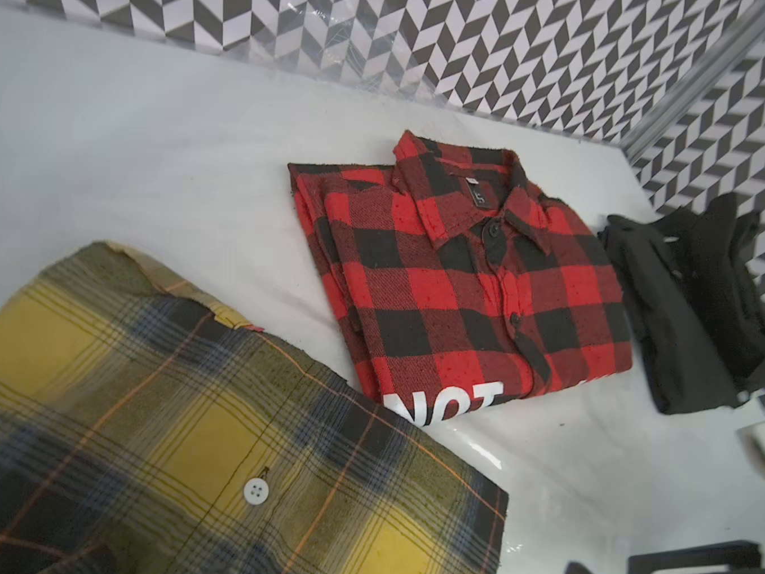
<question>Is the red plaid shirt @ [466, 287] less than 10cm away from the gripper tips or not?</question>
<answer>No</answer>
<question>Give the lateral move that would center the gripper on the folded yellow plaid shirt @ [155, 440]. [centimetres]</question>
<answer>9.8cm to the left</answer>
<question>Tell me the along-axis distance from the gripper's tips to the folded yellow plaid shirt @ [155, 440]. [centimetres]</question>
<answer>8.0cm</answer>
